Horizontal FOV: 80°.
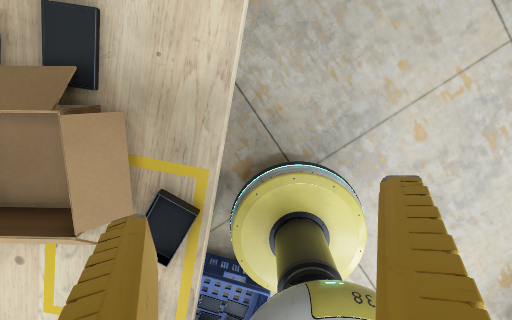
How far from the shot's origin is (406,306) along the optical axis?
0.071 meters

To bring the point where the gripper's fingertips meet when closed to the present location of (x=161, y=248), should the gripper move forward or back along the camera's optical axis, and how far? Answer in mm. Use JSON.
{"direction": "forward", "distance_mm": 291}

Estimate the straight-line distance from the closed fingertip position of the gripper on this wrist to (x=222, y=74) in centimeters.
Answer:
27.6

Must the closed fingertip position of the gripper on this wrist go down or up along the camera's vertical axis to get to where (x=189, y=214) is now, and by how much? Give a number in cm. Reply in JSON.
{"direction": "down", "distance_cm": 4.7}

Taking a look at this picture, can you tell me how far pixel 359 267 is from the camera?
1.324 m

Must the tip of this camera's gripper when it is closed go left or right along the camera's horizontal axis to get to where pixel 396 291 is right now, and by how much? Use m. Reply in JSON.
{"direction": "right", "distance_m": 0.031}

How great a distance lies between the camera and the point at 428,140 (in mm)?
1187

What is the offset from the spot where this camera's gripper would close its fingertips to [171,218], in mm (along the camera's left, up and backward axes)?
(126, -53, -279)

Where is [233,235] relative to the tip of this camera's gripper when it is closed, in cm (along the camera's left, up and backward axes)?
(7.9, -21.9, -85.2)

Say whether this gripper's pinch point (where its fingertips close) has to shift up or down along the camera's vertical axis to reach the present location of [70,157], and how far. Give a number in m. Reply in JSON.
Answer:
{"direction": "up", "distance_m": 0.034}

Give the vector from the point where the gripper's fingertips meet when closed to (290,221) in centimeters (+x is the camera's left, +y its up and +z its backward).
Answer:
(-10.5, -16.2, -80.3)

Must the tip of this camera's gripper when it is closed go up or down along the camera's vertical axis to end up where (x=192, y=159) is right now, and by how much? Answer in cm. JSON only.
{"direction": "up", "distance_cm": 3.2}

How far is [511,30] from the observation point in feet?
3.567

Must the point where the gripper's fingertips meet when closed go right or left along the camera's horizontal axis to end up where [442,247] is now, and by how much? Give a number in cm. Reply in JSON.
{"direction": "right", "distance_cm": 5.0}

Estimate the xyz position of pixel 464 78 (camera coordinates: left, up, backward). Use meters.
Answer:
(-0.767, 0.300, -1.130)

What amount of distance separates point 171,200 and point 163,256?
99 mm

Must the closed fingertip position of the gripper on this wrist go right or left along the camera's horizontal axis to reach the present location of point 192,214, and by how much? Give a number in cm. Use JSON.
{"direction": "left", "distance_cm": 9.5}

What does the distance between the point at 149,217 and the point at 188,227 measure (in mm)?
58

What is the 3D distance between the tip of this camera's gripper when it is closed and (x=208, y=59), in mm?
286

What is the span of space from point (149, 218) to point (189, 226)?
5.9 cm
